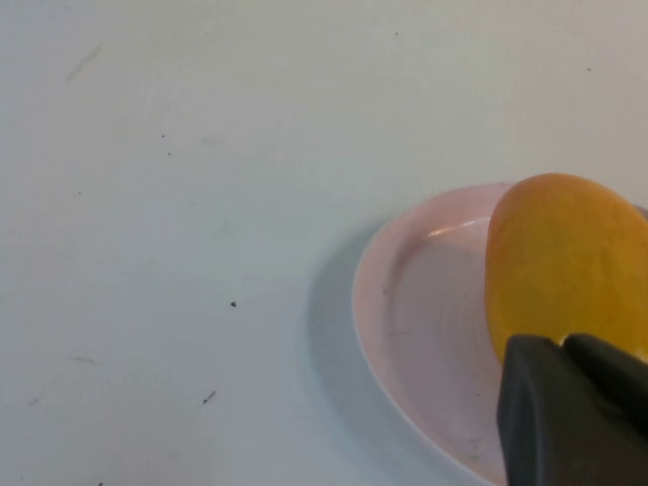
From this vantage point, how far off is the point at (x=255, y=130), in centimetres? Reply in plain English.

Somewhere near 40.3 centimetres.

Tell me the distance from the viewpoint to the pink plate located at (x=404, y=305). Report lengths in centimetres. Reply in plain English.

Somewhere near 28.3 centimetres.

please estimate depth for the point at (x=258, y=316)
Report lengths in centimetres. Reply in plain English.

Depth: 28.2 centimetres.

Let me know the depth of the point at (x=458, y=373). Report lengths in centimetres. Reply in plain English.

I'd estimate 25.6 centimetres.

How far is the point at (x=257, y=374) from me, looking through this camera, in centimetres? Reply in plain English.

25.8 centimetres from the camera.

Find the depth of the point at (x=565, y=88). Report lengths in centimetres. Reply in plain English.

The point at (x=565, y=88) sits about 44.8 centimetres away.

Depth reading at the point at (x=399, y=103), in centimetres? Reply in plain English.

Looks like 43.1 centimetres.

